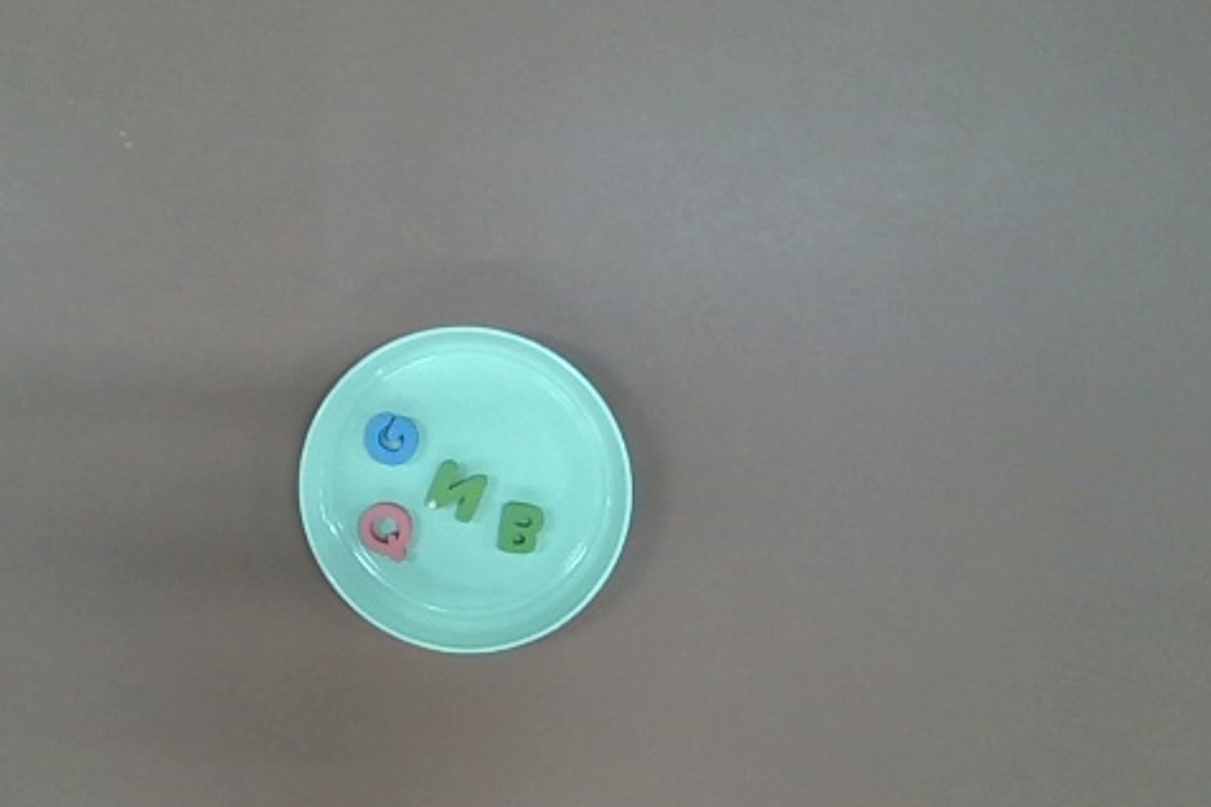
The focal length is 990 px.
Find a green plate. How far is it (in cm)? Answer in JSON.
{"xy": [468, 483], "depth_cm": 60.5}
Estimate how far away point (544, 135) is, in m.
0.56
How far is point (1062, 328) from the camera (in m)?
0.55
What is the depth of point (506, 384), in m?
0.59
